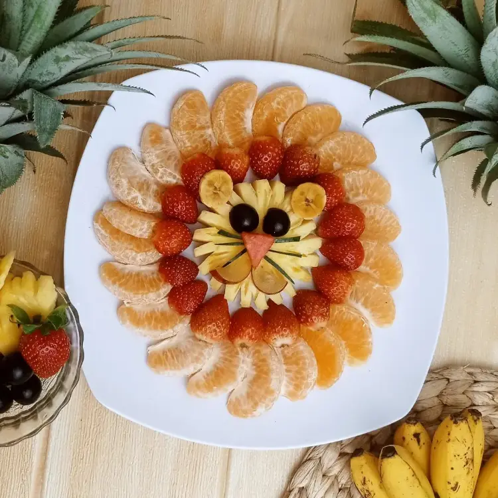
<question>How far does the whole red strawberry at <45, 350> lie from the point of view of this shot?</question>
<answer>45.9 cm</answer>
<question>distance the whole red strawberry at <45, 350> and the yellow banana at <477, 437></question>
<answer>29.2 cm</answer>
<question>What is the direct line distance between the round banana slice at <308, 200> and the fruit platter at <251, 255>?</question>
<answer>5.4 cm</answer>
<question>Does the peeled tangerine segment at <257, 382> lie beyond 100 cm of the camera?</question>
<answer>No</answer>
